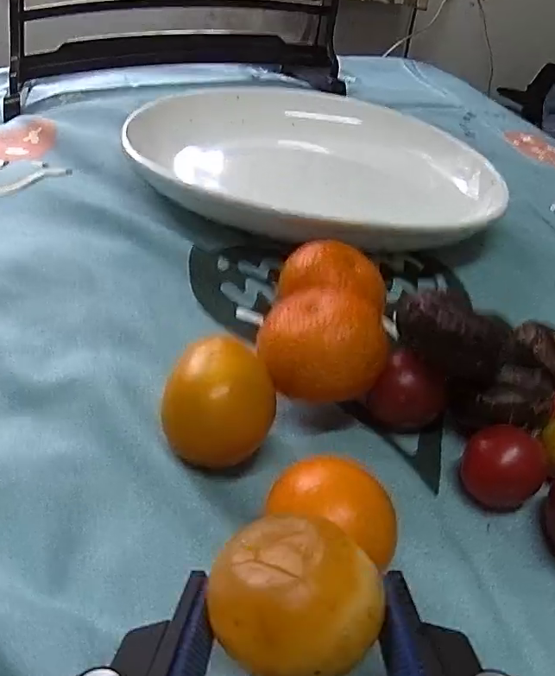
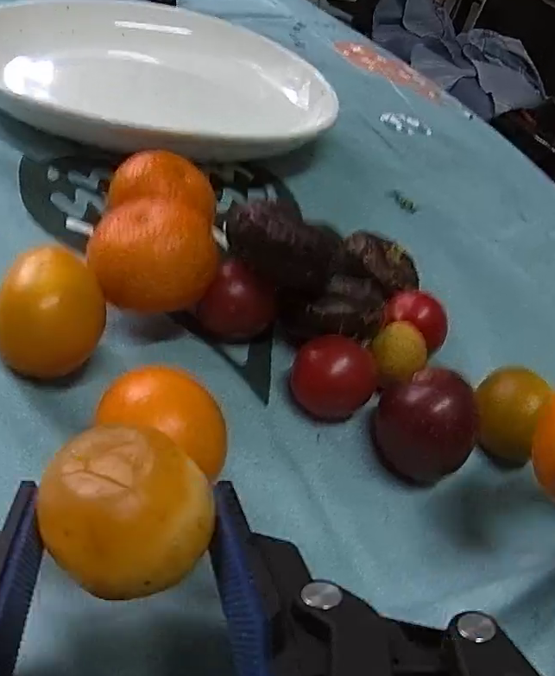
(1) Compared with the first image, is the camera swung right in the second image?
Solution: Yes.
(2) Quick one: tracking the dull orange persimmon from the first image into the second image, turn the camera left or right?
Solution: Left.
